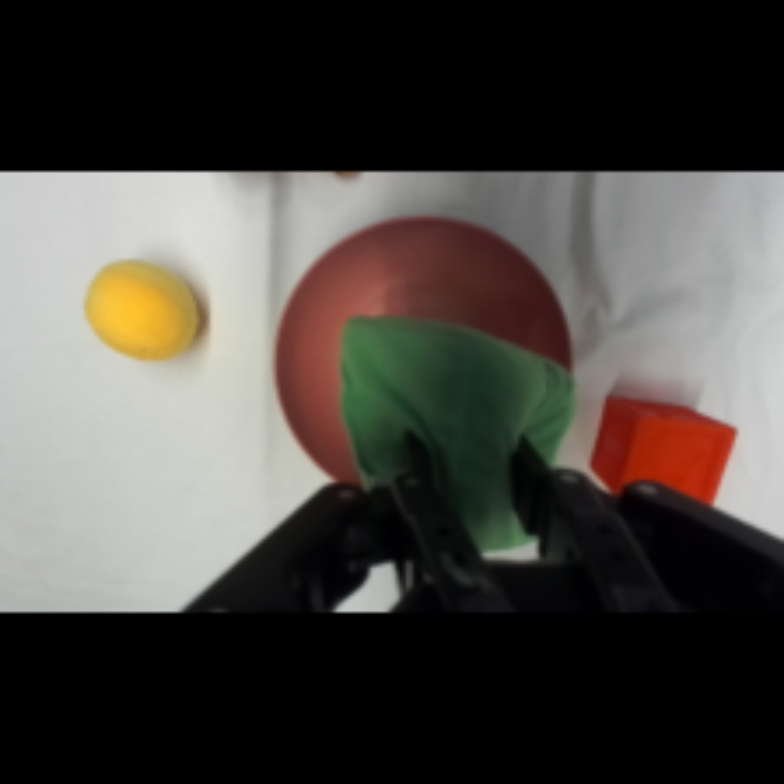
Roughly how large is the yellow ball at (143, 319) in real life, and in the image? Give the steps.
True span: about 6.1 cm
Edges: (143, 264), (143, 358)
Span in pixels = 358 - 264 = 94 px
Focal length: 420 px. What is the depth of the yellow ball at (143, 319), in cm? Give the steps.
Distance from the camera = focal length * true span / span in pixels = 420 * 6.1 / 94 = 27.3 cm
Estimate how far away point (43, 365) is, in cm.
34.5
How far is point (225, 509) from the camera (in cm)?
35.6
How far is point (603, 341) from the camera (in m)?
0.29
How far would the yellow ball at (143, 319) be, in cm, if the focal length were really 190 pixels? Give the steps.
Distance from the camera = focal length * true span / span in pixels = 190 * 6.1 / 94 = 12.3 cm
